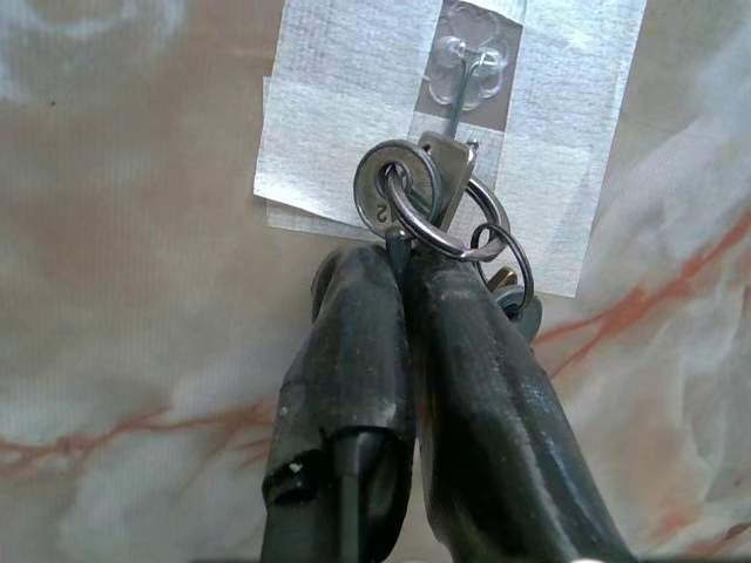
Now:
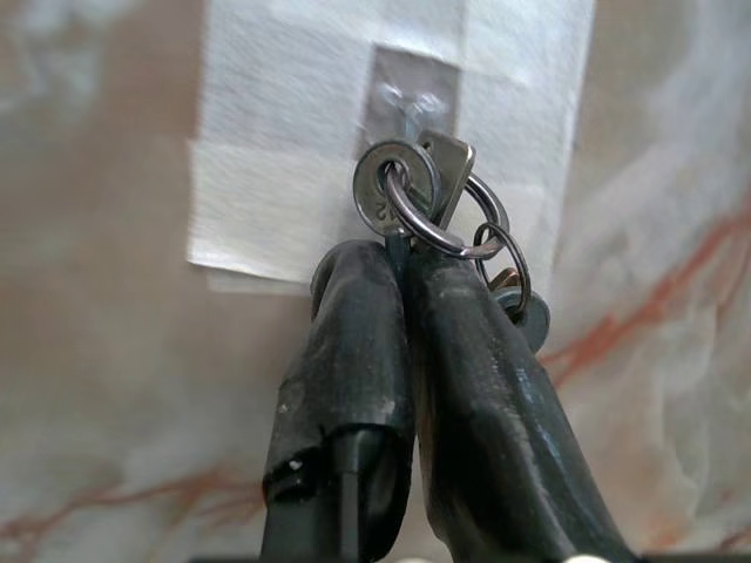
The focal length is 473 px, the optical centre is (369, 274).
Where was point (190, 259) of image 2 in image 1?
[255, 191]
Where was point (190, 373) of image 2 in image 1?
[242, 306]
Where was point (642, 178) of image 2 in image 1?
[683, 152]
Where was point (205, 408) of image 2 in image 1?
[253, 343]
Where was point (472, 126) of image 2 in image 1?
[526, 84]
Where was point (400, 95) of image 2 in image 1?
[464, 47]
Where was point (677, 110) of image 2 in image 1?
[723, 87]
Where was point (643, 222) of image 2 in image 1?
[681, 196]
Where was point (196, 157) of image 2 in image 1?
[270, 94]
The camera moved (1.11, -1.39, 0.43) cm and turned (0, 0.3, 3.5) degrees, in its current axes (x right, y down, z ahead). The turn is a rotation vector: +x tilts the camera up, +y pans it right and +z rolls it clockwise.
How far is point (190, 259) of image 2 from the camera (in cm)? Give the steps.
Same point in image 1: (255, 191)
Lens distortion: small
Corrected for the turn = (255, 191) rotated by (0, -0.3, -3.5) degrees = (248, 198)
Parallax in y = 198 - 259 = -61 px
Pixels from centre = 198 - 274 = -76 px
Depth = (focal length * move down - pixels from centre * move ahead) / parallax = (473 * (-1.39) - (-76) * 0.43) / (-61) = (-657.47 - (-32.68)) / (-61) = -624.79 / (-61) = 10.2 cm
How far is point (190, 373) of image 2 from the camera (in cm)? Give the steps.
Same point in image 1: (242, 306)
Lens distortion: small
Corrected for the turn = (242, 306) rotated by (0, -0.3, -3.5) degrees = (242, 314)
Parallax in y = 314 - 373 = -59 px
Pixels from centre = 314 - 274 = 40 px
Depth = (focal length * move down - pixels from centre * move ahead) / parallax = (473 * (-1.39) - 40 * 0.43) / (-59) = (-657.47 - 17.2) / (-59) = -674.67 / (-59) = 11.4 cm
